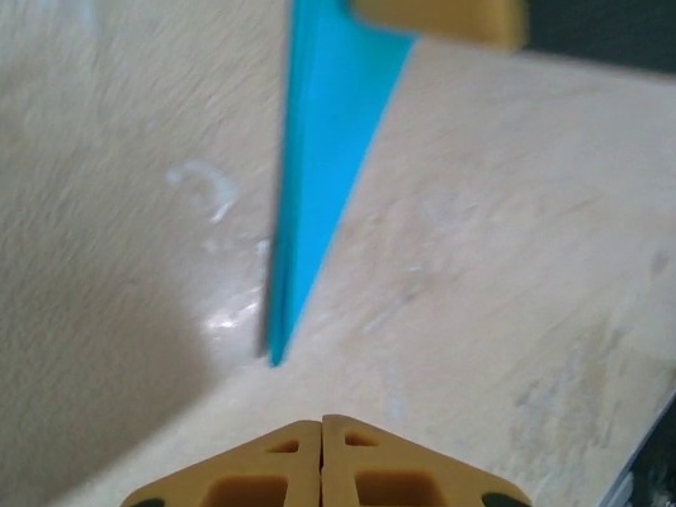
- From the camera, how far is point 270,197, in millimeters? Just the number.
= 104
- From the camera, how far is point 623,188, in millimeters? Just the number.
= 226
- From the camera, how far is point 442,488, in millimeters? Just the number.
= 66
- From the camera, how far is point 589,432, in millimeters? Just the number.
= 260
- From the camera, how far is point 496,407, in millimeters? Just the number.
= 188
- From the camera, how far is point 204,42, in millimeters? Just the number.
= 89
